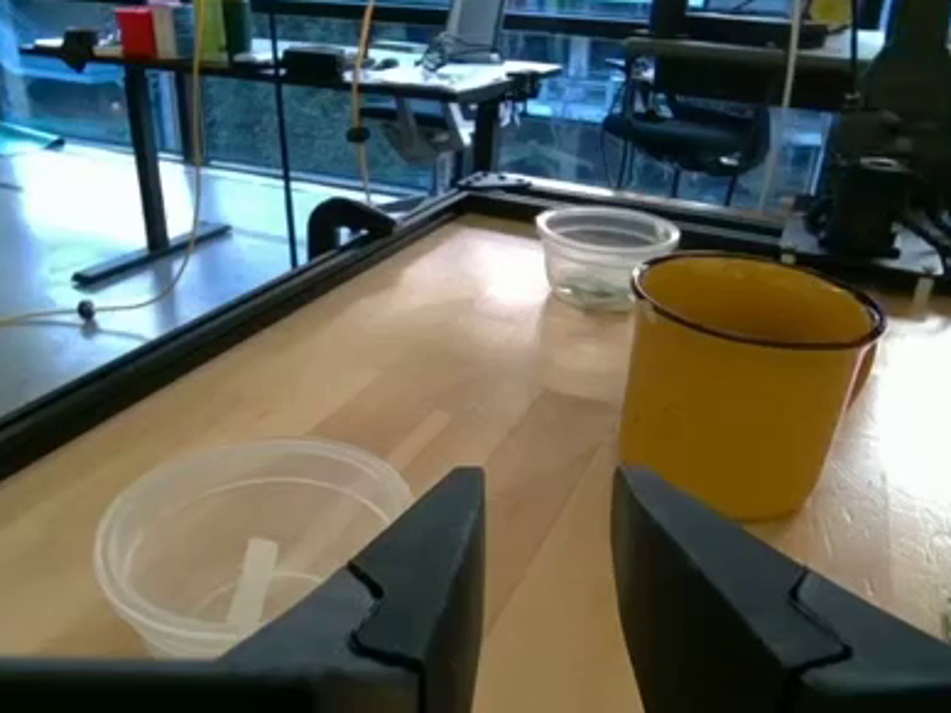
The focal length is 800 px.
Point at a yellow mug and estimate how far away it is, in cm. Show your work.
Position in the image: (724, 405)
Opposite edges: (634, 343), (839, 419)
Size in pixels = √((839 − 634)² + (419 − 343)²) = 219 px
Actual size ≈ 9.5 cm
Distance = focal length × actual size / size in pixels = 800 × 9.5 / 219 = 34.7 cm
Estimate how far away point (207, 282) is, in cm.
284.0
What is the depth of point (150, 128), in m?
2.76
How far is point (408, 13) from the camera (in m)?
3.23
